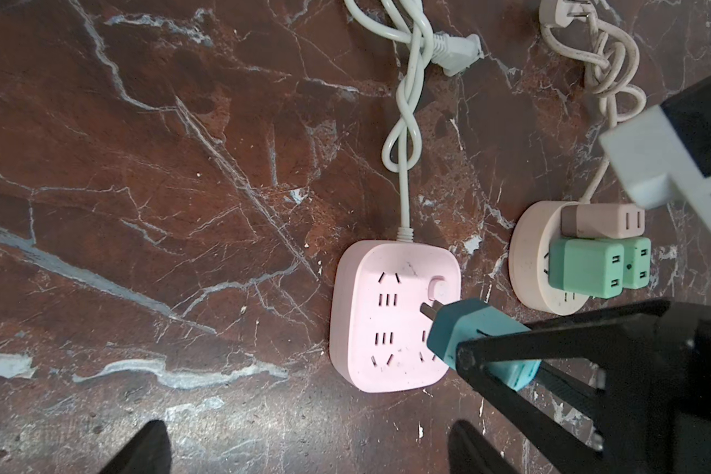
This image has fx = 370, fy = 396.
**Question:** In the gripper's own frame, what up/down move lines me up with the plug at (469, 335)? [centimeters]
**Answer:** Down 4.0 cm.

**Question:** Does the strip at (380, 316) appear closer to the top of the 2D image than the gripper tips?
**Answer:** Yes.

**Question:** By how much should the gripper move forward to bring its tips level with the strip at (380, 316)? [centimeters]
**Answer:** 13.7 cm.

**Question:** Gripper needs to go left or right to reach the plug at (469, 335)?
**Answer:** Right.

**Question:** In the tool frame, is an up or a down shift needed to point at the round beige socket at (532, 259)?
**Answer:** Down.

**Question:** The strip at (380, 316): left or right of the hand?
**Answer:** Right.

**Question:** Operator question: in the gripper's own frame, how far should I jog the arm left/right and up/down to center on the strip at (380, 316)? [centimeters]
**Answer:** Right 4.9 cm / down 7.0 cm.

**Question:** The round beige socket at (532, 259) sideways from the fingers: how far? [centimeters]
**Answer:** Right 20.0 cm.

